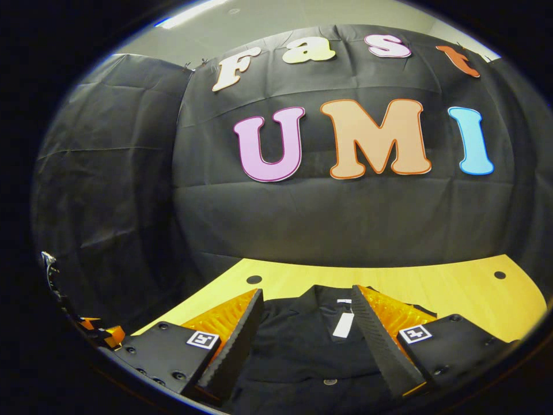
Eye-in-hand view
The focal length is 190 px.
Quick one: depth of point (148, 243), in m?
Answer: 0.80 metres.
Quick one: depth of point (229, 157), in m?
Answer: 0.74 metres.
Quick one: depth of point (376, 298), in m?
Answer: 0.10 metres.
Quick one: depth of point (331, 327), in m?
Answer: 0.33 metres.
Quick one: depth of point (334, 296), in m?
Answer: 0.44 metres.
Quick one: depth of point (443, 144), in m?
Answer: 0.42 metres.
Tell me the distance from the camera to point (437, 123). Measure in m.
Answer: 0.41 metres.
